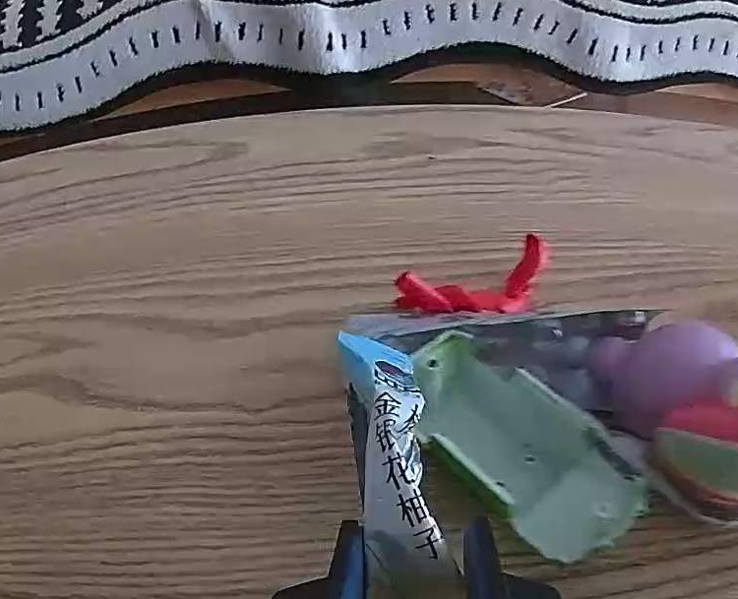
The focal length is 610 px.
camera range to the black-and-white striped throw at 338,6 (meters): 0.746
the spot at 676,64 distance to camera (meters): 0.832
the red ribbon at 479,302–the black-and-white striped throw at 338,6 distance (meters): 0.667
